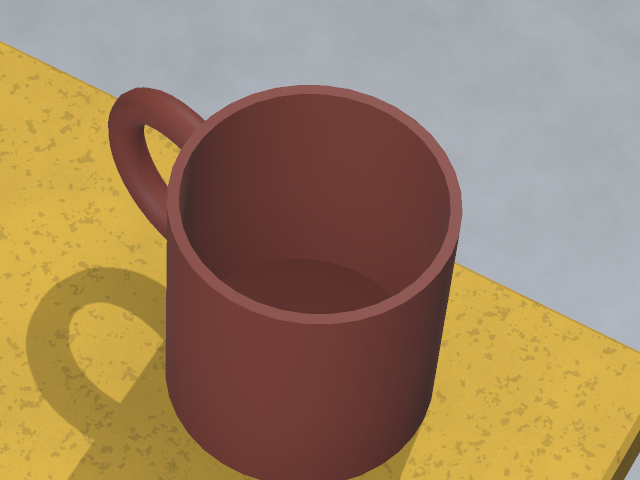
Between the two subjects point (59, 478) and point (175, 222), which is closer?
point (175, 222)

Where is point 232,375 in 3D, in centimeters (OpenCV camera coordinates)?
(-2.2, 3.5, 66.2)

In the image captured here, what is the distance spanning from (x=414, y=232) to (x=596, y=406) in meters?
0.073

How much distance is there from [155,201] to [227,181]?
0.108 ft

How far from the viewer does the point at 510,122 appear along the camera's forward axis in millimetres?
1807

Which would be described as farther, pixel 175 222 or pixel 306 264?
pixel 306 264

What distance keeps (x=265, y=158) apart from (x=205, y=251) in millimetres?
34

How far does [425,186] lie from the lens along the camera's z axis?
678 millimetres

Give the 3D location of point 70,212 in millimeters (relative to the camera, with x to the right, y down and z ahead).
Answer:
(-72, -8, 745)

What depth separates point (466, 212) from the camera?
176.1 cm

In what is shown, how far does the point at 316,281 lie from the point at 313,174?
0.135 feet

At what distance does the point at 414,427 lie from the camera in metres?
0.704

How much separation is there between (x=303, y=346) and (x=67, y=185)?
136 mm

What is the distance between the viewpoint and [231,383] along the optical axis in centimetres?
66.6

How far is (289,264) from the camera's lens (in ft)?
2.408

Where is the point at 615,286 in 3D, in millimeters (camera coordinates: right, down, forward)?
(197, 31, 1732)

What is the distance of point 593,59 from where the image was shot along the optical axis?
1844 mm

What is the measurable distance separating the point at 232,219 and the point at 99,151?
0.067 m

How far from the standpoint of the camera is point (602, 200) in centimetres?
177.3

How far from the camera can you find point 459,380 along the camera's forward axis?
2.361ft
